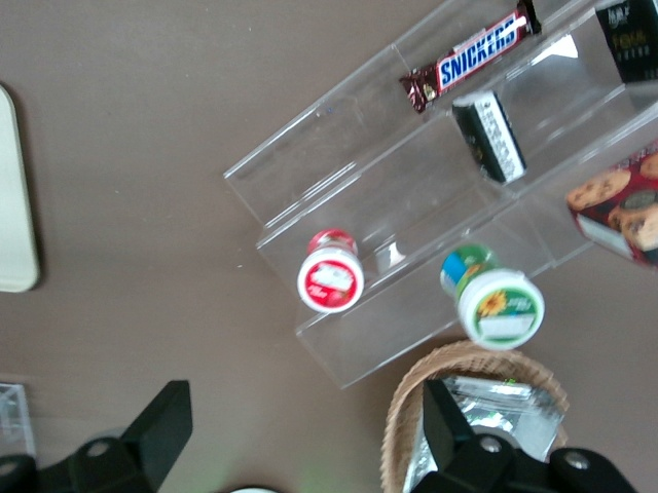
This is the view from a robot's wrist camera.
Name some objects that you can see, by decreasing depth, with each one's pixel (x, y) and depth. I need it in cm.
1. white plastic tray: [19, 264]; 51.7 cm
2. wicker basket: [463, 358]; 49.9 cm
3. silver foil packet: [527, 417]; 47.7 cm
4. clear plastic container: [367, 114]; 45.3 cm
5. clear plastic container: [565, 96]; 43.3 cm
6. Snickers candy bar: [423, 85]; 40.3 cm
7. white red-labeled bottle: [331, 276]; 32.8 cm
8. red cookie box: [617, 209]; 27.4 cm
9. white green-labeled bottle: [499, 308]; 27.0 cm

